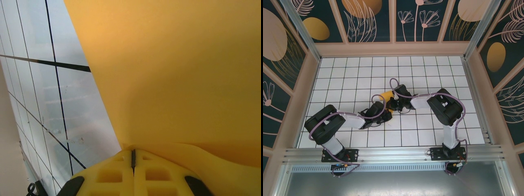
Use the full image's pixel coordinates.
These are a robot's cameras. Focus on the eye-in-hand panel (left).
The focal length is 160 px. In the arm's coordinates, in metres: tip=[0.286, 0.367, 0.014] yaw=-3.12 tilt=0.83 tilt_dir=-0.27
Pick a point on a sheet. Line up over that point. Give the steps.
Sheet: pixel (175, 74)
Spot straight below the gripper: (137, 157)
Gap right in the image ≈ 0.023 m
Gap up in the image ≈ 0.050 m
Image right, in the arm's axes = (cos(yaw), sin(yaw)) = (cos(-3.12), sin(-3.12)) = (-1.000, -0.022)
Image up, in the arm's axes = (-sin(yaw), cos(yaw)) = (0.022, -1.000)
Move = gap right × image right + gap up × image up = 0.023 × (-1.000, -0.022) + 0.050 × (0.022, -1.000) = (-0.022, -0.051) m
New position = tip + move = (0.286, 0.367) + (-0.022, -0.051) = (0.264, 0.316) m
Distance to move = √((-0.022)² + (-0.051)²) = 0.056 m
Already lined up (within 0.02 m)? 0.056 ≥ 0.02, so no
